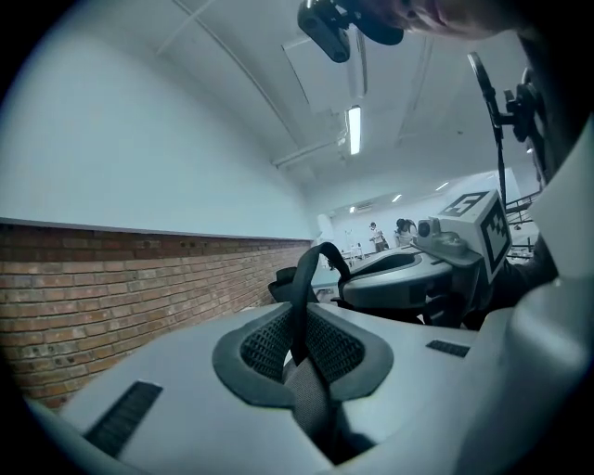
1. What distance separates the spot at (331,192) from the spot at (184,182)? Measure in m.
approximately 3.4 meters
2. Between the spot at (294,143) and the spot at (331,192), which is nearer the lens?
the spot at (294,143)
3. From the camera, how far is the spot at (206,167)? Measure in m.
approximately 1.0 meters
